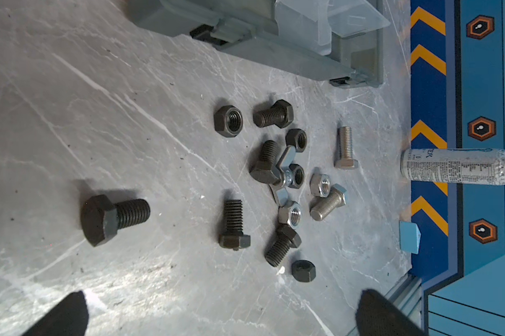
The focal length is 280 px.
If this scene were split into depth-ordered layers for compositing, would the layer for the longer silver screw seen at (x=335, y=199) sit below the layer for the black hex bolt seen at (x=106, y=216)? Yes
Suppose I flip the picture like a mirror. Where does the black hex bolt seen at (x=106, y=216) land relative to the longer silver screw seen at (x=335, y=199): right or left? Right
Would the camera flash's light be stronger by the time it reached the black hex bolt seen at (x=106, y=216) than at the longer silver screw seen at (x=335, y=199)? Yes
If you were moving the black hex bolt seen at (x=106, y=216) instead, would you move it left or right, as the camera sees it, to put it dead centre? Right
